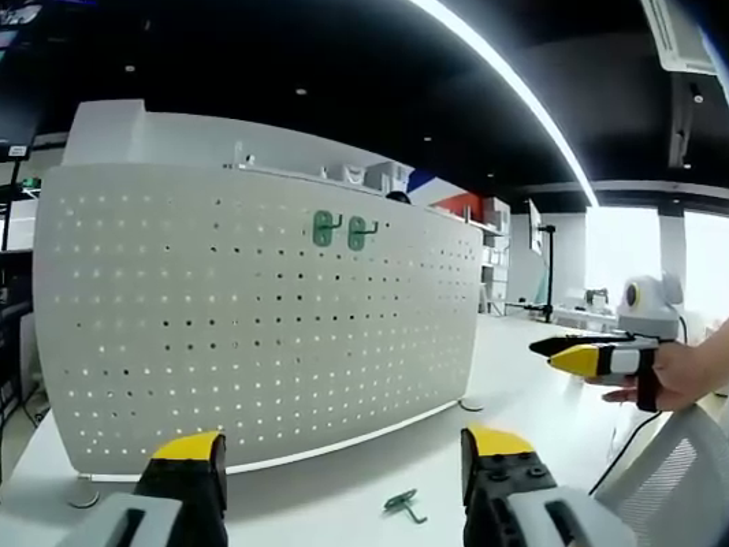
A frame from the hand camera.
Which of these is closer to the viewer: point <521, 121> or point <95, 257>? Format: JSON

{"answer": "point <95, 257>"}

Check if point <304, 160> is closer to camera than point <450, 201>. Format: JSON

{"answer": true}

From this vantage point, how far off is point <142, 275>, in cm? Format: JSON

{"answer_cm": 22.6}

Is point <245, 193> nearer than 20 cm to the camera or not? Format: JSON

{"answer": false}

How far into the scene is point <286, 420>, counting from the camera, in cm? Format: JSON

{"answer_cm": 32.7}

